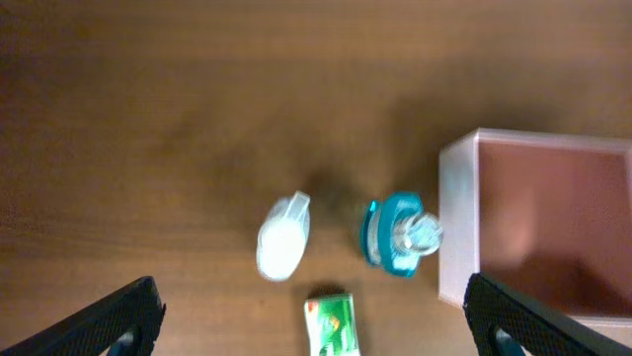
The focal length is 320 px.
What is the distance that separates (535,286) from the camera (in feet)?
1.361

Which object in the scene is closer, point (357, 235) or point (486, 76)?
point (357, 235)

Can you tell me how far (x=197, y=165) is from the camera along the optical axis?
1.393ft

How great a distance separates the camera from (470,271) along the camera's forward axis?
331 millimetres

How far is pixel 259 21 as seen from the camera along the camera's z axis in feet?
1.529

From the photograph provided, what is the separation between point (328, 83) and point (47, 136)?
38.4 centimetres

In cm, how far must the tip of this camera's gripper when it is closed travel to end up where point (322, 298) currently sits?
32.8

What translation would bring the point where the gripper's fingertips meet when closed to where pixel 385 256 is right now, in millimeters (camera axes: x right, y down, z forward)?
(64, 38, 200)

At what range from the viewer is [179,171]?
1.385ft

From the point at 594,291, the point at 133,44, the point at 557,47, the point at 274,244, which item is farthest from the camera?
the point at 557,47

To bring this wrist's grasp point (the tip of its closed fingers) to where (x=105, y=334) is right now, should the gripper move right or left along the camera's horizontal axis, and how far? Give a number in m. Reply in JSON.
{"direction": "left", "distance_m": 0.047}

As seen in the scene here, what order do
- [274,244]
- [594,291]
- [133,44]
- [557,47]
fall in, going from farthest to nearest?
[557,47]
[133,44]
[594,291]
[274,244]

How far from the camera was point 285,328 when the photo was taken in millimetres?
394

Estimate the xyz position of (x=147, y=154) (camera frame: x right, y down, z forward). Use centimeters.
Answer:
(-22.6, -3.2, 42.4)

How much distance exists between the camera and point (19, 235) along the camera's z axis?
0.399m

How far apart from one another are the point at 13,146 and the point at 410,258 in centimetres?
51.4

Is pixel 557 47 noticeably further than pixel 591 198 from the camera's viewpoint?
Yes

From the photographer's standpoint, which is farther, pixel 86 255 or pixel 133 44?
pixel 133 44

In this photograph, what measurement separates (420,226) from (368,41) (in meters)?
0.321

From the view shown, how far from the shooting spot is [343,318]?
14.69 inches

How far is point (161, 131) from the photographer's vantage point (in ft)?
1.413

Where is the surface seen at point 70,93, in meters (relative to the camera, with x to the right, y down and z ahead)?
(-0.338, -0.117, 0.435)

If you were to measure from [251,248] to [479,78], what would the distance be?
1.317 feet

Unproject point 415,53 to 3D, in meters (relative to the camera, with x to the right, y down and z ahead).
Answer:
(0.143, -0.182, 0.468)

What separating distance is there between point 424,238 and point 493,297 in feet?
0.582

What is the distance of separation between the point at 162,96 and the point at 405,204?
355mm

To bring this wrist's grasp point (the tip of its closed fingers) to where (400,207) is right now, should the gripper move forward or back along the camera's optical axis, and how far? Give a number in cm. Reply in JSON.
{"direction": "forward", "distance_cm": 19.9}
